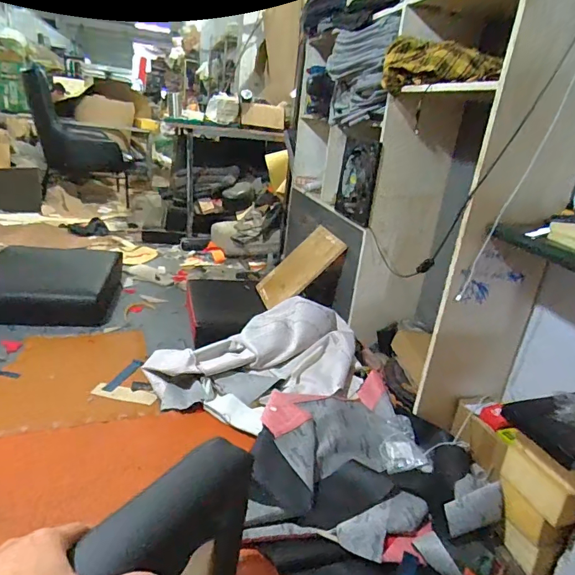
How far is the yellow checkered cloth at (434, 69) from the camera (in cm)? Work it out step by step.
Edge pixels: (381, 78), (502, 60)
Physical span: about 36.2 cm
Span in the image = sqrt((502 - 381)^2 + (78 - 60)^2) = 122 px
Focal length: about 430 px
Depth = focal length * physical span / span in the image = 430 * 36.2 / 122 = 127.6 cm
